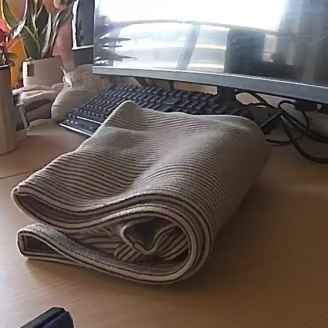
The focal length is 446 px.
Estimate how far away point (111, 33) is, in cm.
73.7
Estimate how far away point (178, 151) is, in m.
0.316
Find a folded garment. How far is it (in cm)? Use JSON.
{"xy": [143, 187], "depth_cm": 27.1}
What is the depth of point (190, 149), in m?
0.317
